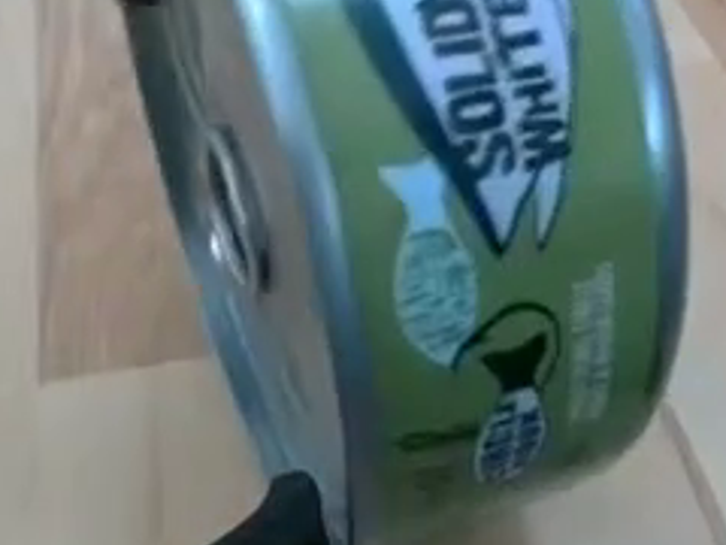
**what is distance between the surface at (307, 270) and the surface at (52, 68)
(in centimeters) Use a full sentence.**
The actual distance between the surface at (307, 270) and the surface at (52, 68) is close to 14.1 cm.

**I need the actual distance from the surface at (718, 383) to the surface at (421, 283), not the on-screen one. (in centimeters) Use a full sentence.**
As the crow flies, the surface at (718, 383) to the surface at (421, 283) is 8.8 cm.

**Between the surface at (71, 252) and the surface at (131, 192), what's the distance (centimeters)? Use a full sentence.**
In the real scene, the surface at (71, 252) and the surface at (131, 192) are separated by 1.6 cm, point to point.

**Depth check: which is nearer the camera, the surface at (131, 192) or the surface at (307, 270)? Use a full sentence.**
Of the surface at (131, 192) and the surface at (307, 270), the lower depth value goes to the surface at (307, 270).

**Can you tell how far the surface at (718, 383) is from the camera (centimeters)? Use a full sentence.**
The surface at (718, 383) has a depth from the camera of 14.4 cm.

